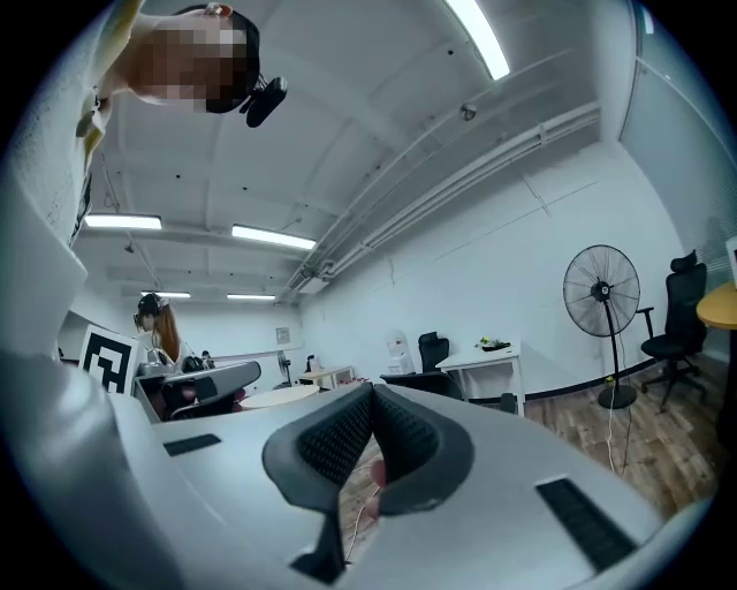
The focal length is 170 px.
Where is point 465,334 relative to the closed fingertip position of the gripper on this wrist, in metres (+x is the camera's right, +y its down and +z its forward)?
(1.360, 0.492, 2.160)

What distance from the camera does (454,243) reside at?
8.106 feet

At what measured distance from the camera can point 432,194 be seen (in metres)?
2.09

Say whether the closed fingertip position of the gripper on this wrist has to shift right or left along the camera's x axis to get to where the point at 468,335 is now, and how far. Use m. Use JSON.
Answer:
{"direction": "right", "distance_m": 1.383}

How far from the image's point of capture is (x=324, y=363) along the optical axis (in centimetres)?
500.5

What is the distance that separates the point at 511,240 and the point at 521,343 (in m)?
1.33

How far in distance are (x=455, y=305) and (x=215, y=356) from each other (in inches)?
254.89

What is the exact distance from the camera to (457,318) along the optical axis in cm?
237.6

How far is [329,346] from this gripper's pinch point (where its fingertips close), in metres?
5.00

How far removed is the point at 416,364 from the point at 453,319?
1.01 m

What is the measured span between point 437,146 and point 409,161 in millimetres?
530

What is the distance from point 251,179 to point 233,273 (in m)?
3.01

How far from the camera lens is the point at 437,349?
2460mm

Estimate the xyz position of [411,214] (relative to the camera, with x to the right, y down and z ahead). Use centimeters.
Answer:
(62.9, -123.3, 247.3)

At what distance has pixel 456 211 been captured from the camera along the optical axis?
244.6cm

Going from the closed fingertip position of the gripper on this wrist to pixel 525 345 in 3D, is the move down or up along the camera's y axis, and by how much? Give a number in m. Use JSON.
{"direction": "down", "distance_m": 0.549}

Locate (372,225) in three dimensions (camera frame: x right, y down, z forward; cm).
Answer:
(5.0, -149.3, 352.4)

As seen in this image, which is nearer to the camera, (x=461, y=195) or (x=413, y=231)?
(x=461, y=195)

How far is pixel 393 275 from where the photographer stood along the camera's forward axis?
331.1 centimetres

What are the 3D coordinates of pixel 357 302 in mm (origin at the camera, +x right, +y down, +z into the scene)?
(-292, 146, 4035)

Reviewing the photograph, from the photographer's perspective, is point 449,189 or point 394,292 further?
point 394,292

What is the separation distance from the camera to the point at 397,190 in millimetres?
3023

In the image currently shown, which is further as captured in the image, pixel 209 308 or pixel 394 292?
pixel 209 308

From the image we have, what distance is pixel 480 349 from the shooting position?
204.1 cm

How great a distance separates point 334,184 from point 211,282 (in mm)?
4141
